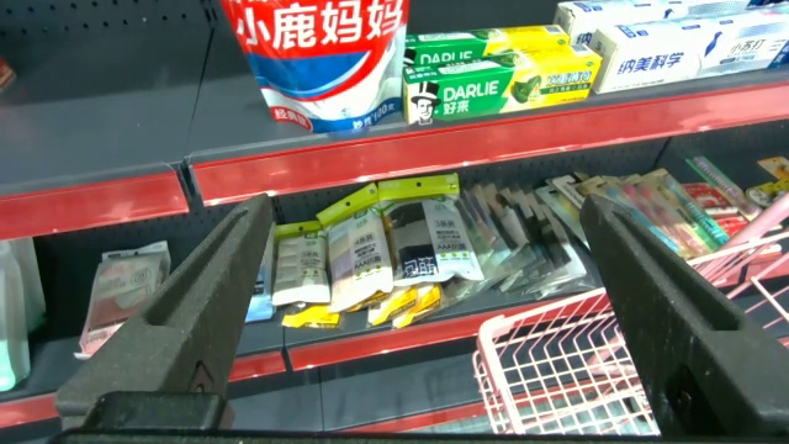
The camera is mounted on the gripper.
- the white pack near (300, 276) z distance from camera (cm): 67.7
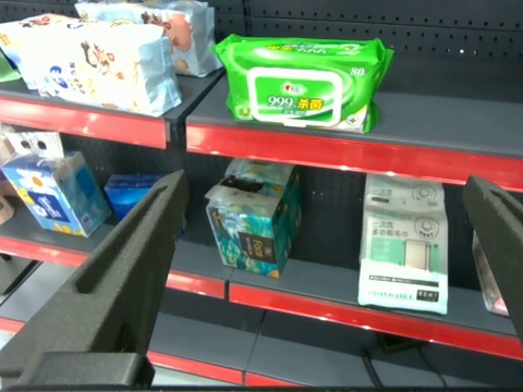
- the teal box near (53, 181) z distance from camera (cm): 70.2
